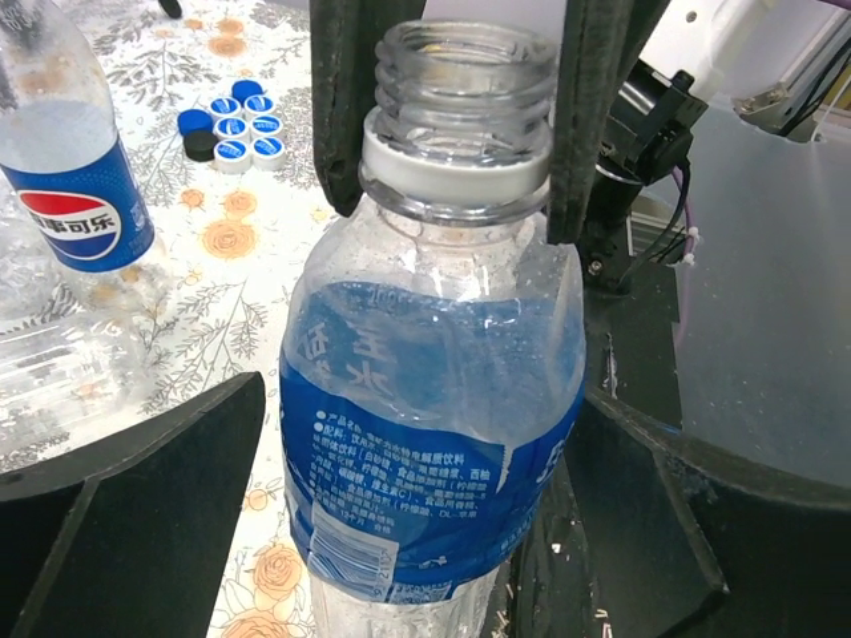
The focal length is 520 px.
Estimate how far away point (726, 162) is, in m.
0.59
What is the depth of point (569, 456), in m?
0.14
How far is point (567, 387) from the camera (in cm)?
9.5
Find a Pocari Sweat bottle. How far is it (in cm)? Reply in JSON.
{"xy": [432, 352], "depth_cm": 8.5}
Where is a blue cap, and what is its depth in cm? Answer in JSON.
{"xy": [190, 120], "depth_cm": 47.1}
